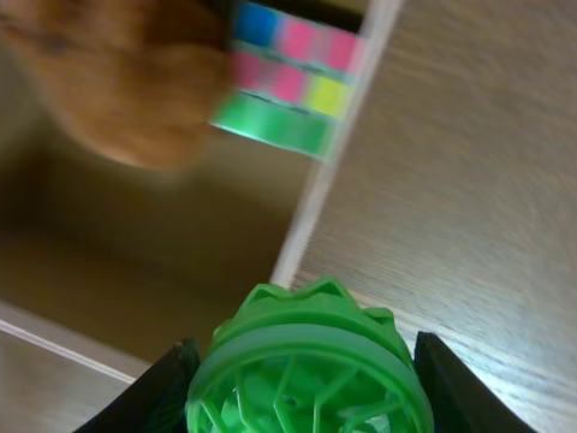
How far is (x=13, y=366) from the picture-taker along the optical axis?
1.038ft

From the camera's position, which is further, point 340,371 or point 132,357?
point 132,357

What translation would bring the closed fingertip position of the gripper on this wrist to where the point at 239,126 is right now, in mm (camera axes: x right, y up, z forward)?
(-24, 76, 88)

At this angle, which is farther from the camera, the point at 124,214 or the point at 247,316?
the point at 124,214

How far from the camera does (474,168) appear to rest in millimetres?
228

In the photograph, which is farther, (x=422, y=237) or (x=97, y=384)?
(x=97, y=384)

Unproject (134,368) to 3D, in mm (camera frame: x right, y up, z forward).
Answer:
(-72, -71, 183)

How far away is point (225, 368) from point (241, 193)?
18.2 cm

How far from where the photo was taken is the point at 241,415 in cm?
7.4

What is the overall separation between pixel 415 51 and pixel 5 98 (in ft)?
0.749

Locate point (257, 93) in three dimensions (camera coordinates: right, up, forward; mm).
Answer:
(-14, 56, 178)

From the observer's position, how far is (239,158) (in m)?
0.245

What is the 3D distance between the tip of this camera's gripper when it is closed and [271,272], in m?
0.163

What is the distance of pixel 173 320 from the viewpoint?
23.1 centimetres

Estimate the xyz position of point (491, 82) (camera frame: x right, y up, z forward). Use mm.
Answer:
(114, 76, 217)

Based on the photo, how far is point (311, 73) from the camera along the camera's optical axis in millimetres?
171

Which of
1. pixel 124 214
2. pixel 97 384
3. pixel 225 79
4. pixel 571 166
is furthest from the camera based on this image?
pixel 97 384

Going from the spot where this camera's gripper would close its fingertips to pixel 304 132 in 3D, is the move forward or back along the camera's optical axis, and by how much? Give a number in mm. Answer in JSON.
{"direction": "forward", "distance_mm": 84}

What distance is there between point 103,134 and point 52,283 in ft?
0.312

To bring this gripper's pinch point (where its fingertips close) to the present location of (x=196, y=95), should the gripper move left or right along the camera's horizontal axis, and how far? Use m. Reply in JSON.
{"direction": "left", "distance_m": 0.040}

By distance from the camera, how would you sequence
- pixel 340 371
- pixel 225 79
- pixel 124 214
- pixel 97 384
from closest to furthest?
pixel 340 371 → pixel 225 79 → pixel 124 214 → pixel 97 384

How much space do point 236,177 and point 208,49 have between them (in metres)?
0.098

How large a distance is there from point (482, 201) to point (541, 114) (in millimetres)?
57

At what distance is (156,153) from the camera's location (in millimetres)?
180

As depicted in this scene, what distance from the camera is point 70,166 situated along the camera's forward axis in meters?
0.263

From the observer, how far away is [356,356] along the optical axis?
7.3 cm

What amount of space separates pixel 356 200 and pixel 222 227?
0.088 metres
